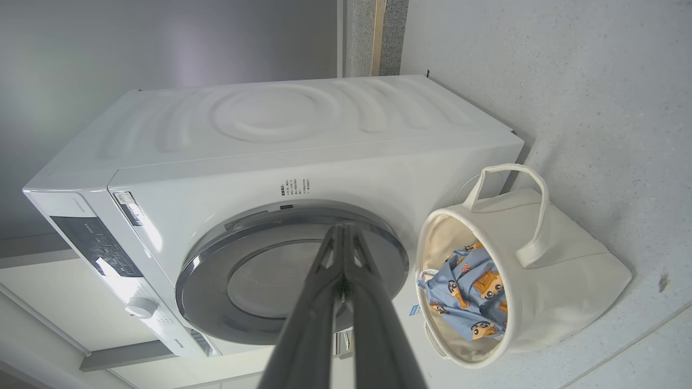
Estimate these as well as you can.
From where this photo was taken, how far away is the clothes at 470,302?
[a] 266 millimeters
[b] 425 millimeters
[b]
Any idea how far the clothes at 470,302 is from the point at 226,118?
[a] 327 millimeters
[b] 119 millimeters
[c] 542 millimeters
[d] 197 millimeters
[c]
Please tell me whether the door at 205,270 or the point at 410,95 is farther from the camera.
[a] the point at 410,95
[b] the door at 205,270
[a]
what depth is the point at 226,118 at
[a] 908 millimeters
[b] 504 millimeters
[b]
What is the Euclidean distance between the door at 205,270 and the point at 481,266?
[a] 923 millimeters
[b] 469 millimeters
[b]
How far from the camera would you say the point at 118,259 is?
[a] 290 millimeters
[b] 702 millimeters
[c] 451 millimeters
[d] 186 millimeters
[c]
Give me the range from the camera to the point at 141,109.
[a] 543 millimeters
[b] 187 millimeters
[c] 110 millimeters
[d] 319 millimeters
[a]
